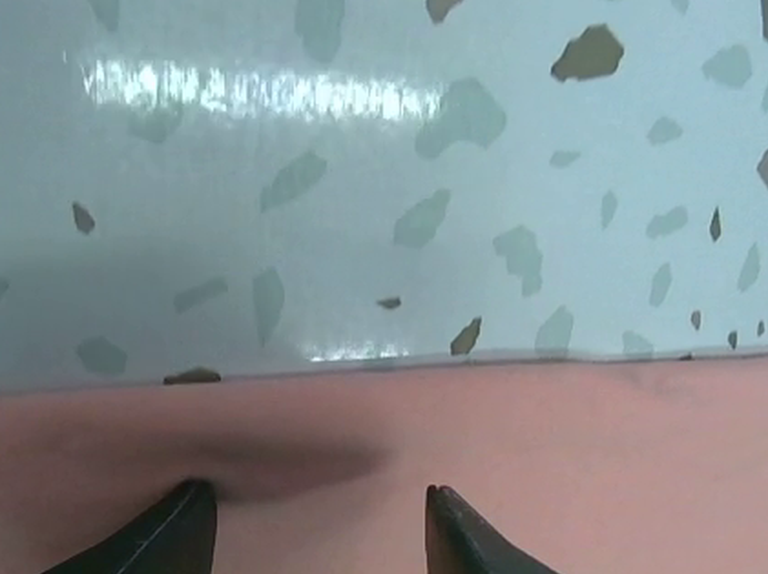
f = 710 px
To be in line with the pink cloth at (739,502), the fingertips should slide 13.5 centimeters right.
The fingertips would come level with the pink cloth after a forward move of 4.4 centimeters.
